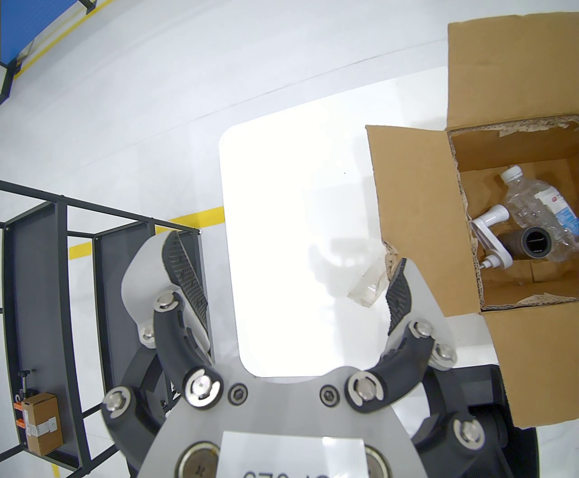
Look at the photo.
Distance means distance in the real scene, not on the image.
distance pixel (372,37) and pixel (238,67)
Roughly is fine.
About 80 cm.
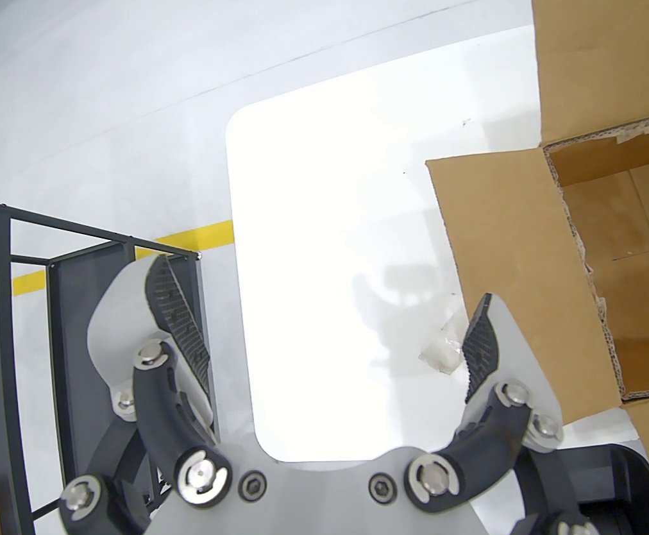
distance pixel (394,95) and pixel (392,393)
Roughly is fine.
About 45 cm.
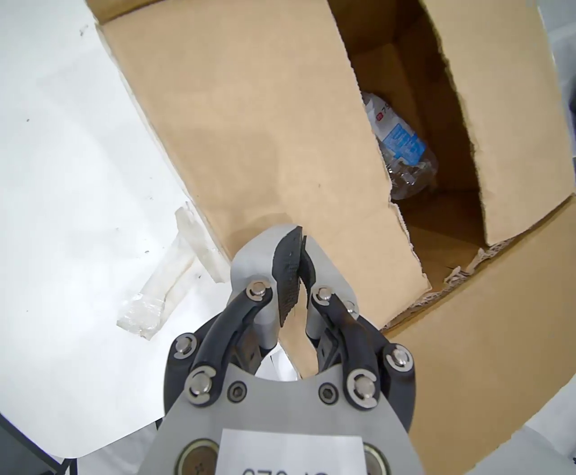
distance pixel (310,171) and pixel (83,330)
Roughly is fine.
About 33 cm.
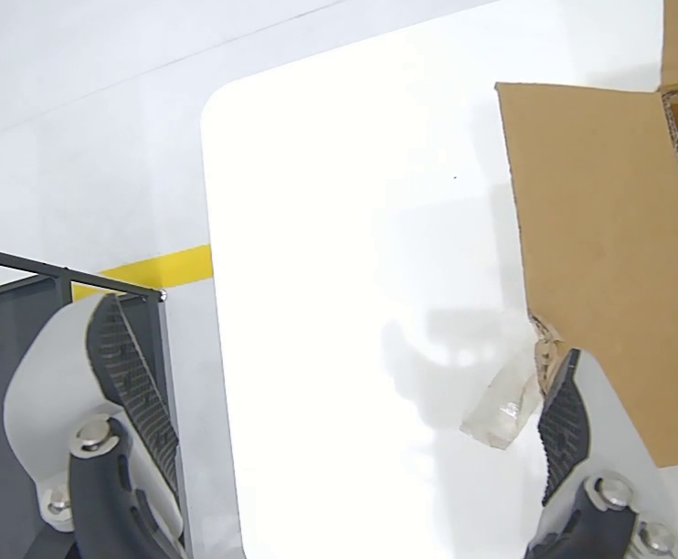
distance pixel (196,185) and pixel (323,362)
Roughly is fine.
About 96 cm.
